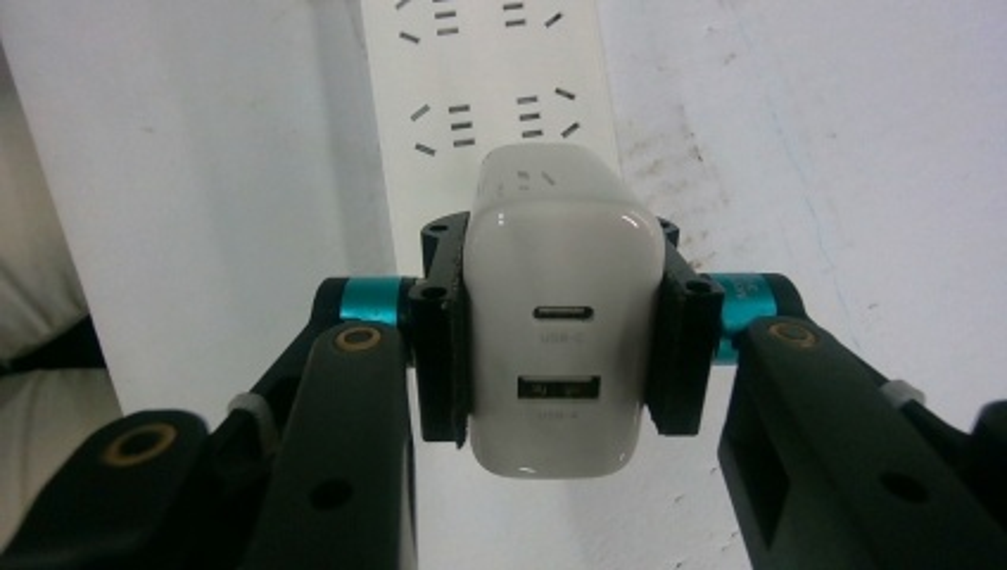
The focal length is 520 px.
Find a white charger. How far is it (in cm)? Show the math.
Pixel: (564, 238)
Edges: (471, 311), (654, 311)
Apparent size = 654 − 471 = 183 px
Real size ≈ 3.2 cm
Distance from the camera = focal length × real size / apparent size = 520 × 3.2 / 183 = 9.1 cm
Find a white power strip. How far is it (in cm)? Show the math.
Pixel: (488, 67)
Edges: (381, 138), (610, 107)
Apparent size = √((610 − 381)² + (138 − 107)²) = 231 px
Real size ≈ 8.5 cm
Distance from the camera = focal length × real size / apparent size = 520 × 8.5 / 231 = 19.1 cm
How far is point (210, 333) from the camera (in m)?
0.21
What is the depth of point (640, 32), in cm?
22.3
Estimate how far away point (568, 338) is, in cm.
9.1
